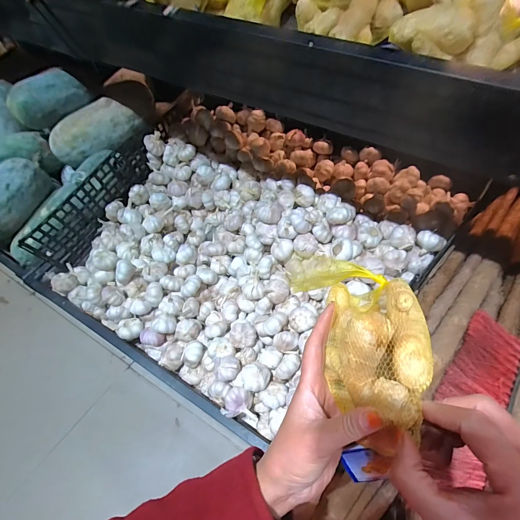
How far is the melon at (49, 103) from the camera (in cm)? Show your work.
Edge pixels: (15, 119), (76, 78)
Real size ≈ 19.1 cm
Size in pixels = √((76 − 15)² + (119 − 78)²) = 73 px
Focal length ≈ 300 px
Depth = focal length × real size / size in pixels = 300 × 19.1 / 73 = 78.5 cm
